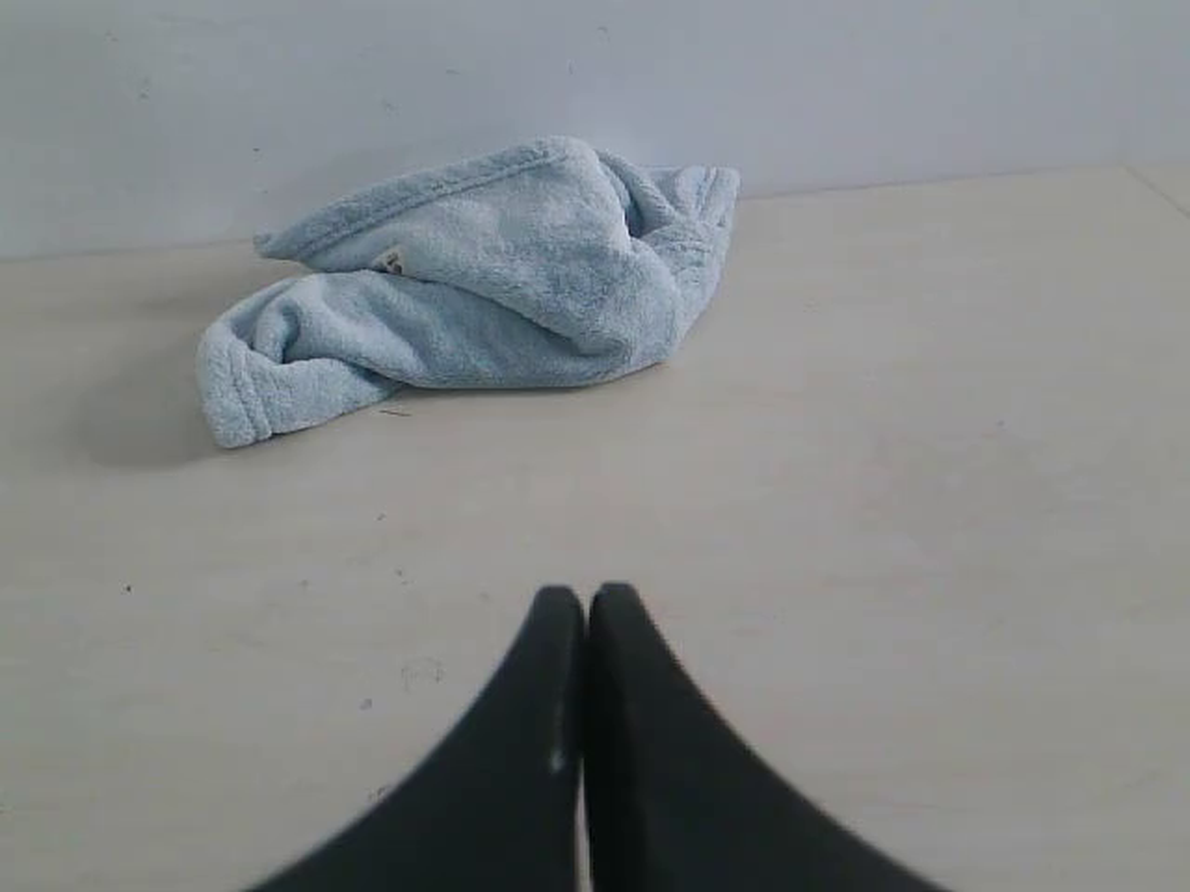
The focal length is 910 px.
From end to end, how long is the towel, in metres?
Answer: approximately 0.294 m
Find the distance between the towel and the camera. Answer in metres.
Answer: approximately 0.476 m
